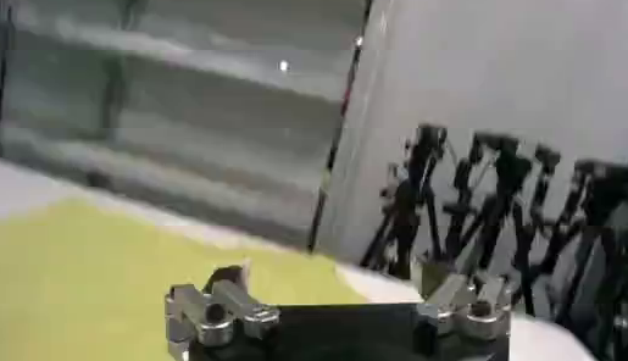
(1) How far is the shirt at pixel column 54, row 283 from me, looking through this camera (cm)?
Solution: Roughly 33.6 centimetres.
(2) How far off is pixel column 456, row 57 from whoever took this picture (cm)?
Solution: About 120.9 centimetres.
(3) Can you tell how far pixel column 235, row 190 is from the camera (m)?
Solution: 1.220 metres.
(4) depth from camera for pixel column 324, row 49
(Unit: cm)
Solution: It's about 116.0 centimetres away.
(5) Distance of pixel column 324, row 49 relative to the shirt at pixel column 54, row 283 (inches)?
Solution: Close to 38.4 inches.
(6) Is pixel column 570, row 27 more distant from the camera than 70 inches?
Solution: no
